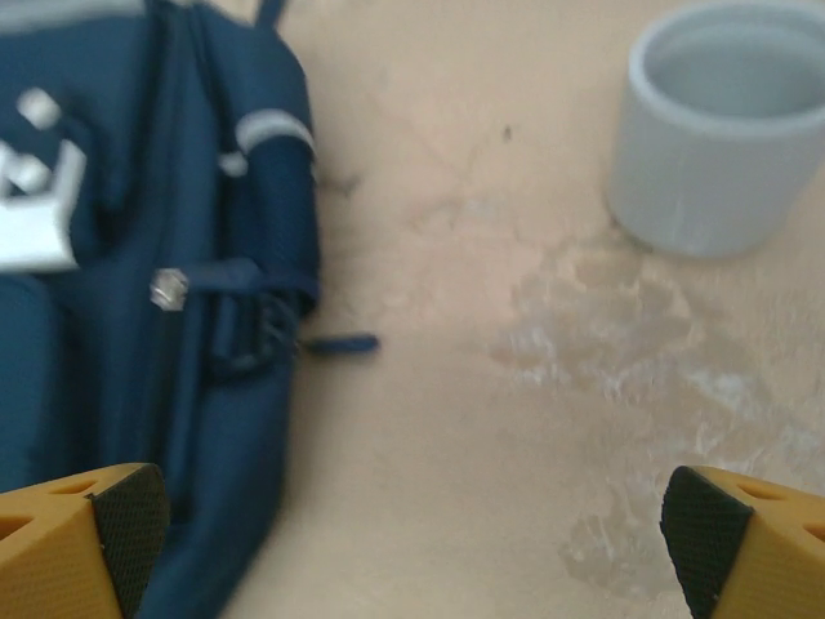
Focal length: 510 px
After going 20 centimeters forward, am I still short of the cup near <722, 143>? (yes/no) no
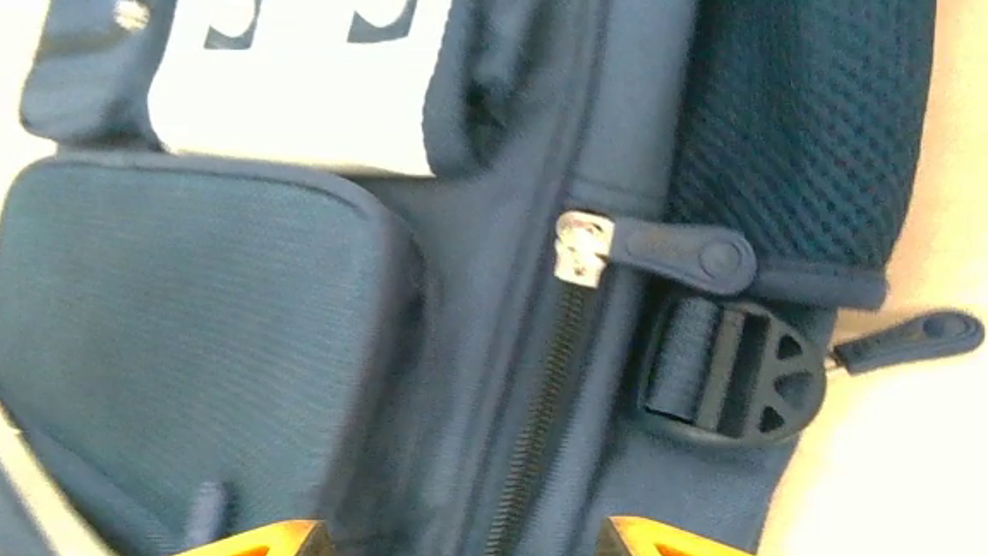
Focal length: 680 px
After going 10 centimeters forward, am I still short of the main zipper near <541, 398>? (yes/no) no
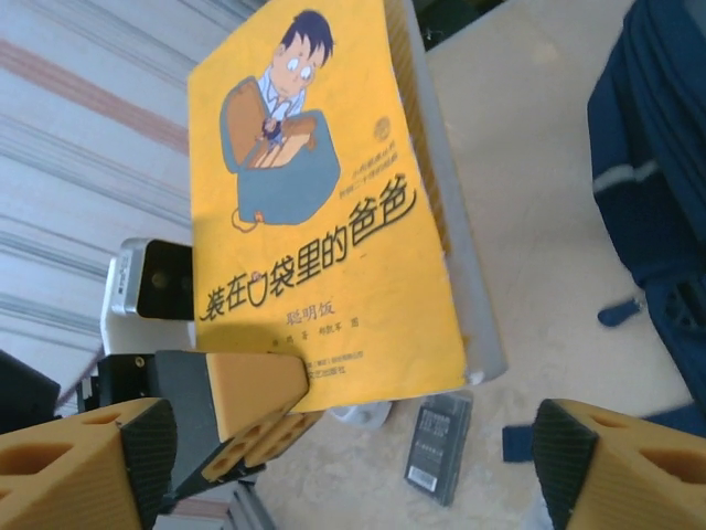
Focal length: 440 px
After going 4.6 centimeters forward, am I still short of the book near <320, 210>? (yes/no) yes
